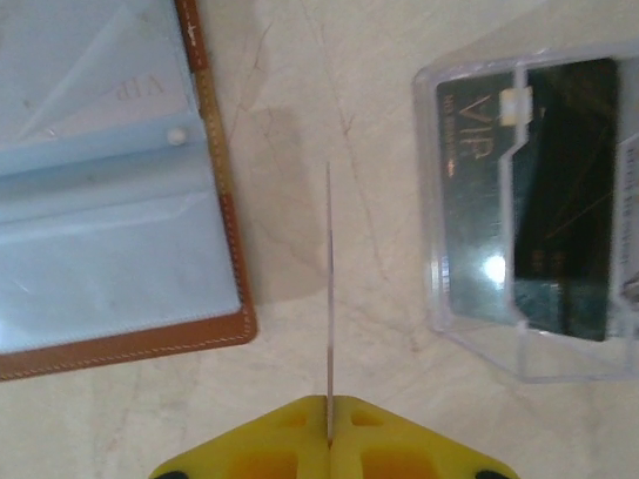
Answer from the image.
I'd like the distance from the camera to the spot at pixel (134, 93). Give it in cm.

~15.3cm.

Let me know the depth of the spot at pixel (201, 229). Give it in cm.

~16.6cm.

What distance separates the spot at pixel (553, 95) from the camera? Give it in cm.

~14.2cm.

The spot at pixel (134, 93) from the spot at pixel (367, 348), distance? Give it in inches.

~5.2in.

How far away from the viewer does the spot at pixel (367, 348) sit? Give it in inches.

~7.7in.

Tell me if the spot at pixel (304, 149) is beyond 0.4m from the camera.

No.

